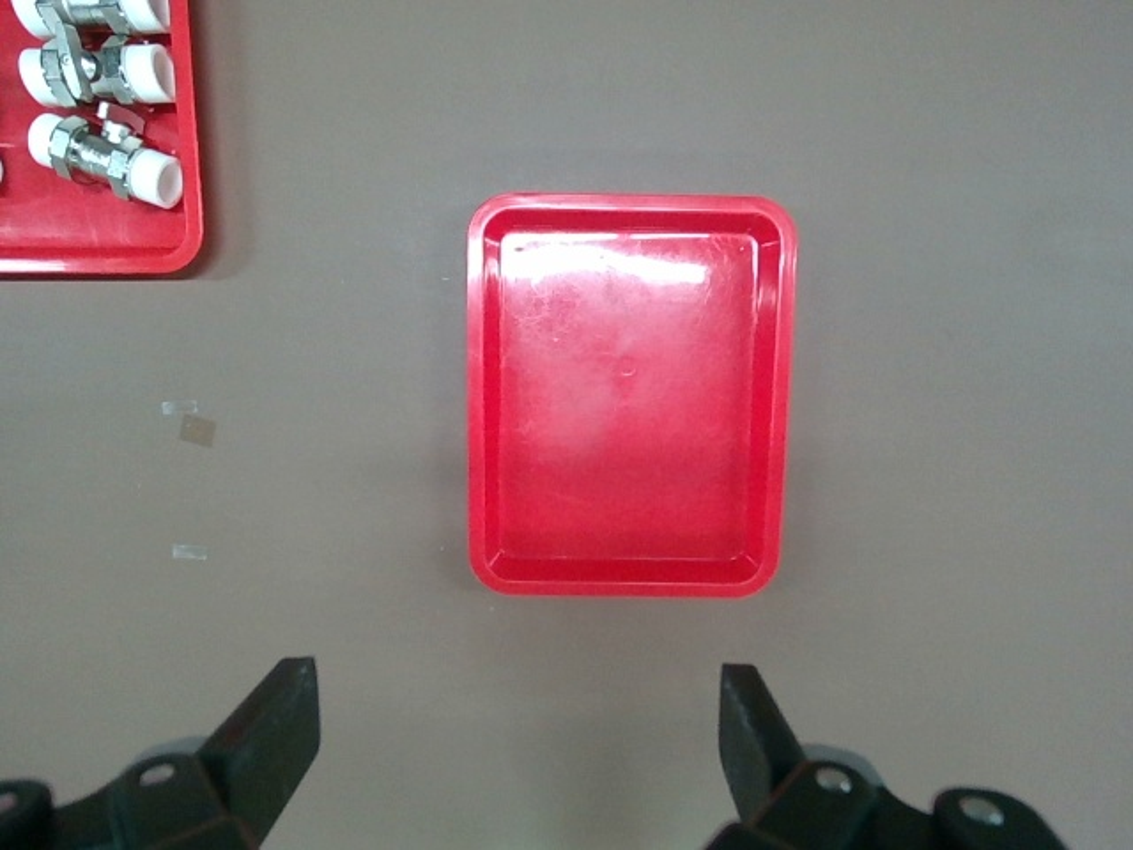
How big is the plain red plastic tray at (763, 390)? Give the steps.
Physical span ≈ 32.8 cm
Edge pixels: (627, 596), (633, 198)
Span in pixels = sqrt((633 - 627)^2 + (596 - 198)^2) = 398 px
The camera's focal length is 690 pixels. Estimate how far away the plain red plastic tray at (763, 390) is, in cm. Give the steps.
Depth = focal length * physical span / span in pixels = 690 * 32.8 / 398 = 56.9 cm
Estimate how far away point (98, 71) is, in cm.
50.8
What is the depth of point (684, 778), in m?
0.645
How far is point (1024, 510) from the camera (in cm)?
60.6
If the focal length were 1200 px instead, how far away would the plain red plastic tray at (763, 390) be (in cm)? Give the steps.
Depth = focal length * physical span / span in pixels = 1200 * 32.8 / 398 = 98.9 cm
